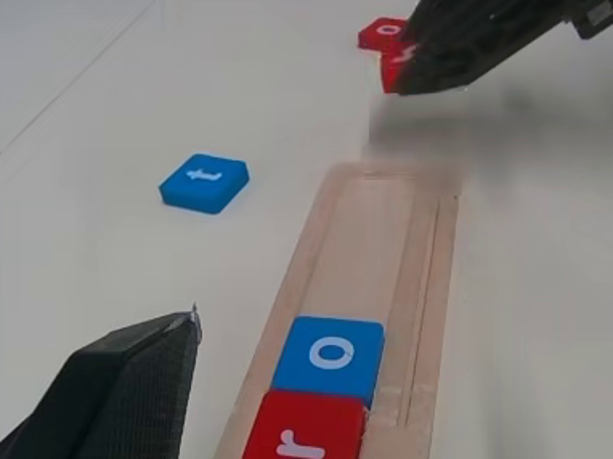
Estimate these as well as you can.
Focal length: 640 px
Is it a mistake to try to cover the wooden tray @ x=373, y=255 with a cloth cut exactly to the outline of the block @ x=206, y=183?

Yes.

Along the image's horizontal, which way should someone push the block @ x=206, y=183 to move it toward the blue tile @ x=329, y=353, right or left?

Right.

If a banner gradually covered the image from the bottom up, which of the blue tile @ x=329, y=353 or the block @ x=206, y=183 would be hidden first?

The blue tile.

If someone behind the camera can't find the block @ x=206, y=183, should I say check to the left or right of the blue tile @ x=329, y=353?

Left.

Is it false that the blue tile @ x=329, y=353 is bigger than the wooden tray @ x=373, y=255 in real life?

Yes.

